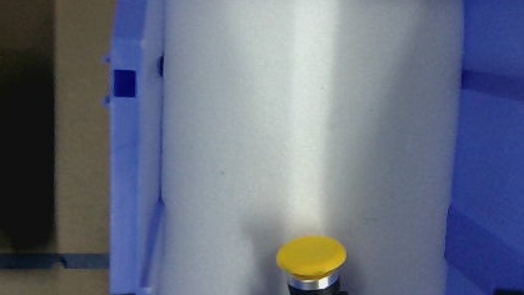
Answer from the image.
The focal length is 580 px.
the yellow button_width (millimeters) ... 38
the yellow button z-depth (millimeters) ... 319
